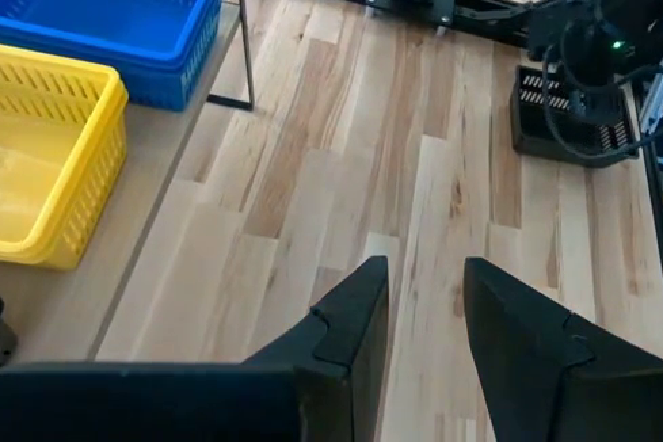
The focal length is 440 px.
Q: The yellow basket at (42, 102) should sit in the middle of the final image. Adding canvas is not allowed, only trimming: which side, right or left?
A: right
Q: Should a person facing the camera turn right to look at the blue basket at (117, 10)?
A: yes
